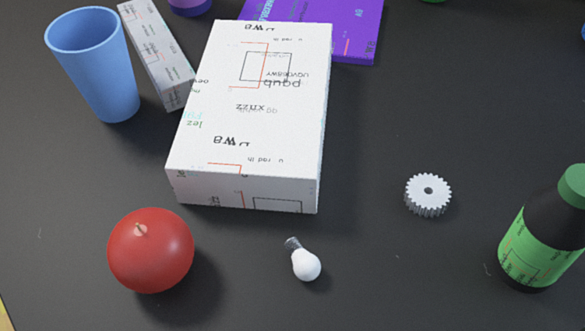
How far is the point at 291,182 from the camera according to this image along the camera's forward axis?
443mm

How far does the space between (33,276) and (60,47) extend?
0.779 feet

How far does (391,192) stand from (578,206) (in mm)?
183

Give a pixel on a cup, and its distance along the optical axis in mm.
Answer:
[96,64], 488 mm

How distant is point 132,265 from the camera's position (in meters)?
0.390

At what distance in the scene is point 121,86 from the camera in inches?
20.88

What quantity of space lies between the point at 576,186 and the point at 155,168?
39.0 cm

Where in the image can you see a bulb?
[302,260]

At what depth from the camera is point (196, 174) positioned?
45.0 centimetres

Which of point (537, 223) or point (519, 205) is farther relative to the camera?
point (519, 205)

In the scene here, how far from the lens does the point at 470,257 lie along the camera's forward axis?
449mm

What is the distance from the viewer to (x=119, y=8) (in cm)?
64.4

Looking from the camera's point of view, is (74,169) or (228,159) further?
(74,169)

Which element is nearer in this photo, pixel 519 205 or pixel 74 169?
pixel 519 205

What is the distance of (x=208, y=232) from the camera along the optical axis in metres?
0.474

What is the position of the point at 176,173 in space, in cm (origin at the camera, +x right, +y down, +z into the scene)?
(-10.9, 0.7, 45.2)

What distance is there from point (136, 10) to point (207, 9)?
10.3cm

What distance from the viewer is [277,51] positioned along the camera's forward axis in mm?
542

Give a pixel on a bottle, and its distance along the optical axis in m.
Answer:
(552, 229), 0.355 m

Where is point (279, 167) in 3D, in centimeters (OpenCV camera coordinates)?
(-1.2, 0.2, 44.3)

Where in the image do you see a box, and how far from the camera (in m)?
(255, 118), 0.481 m
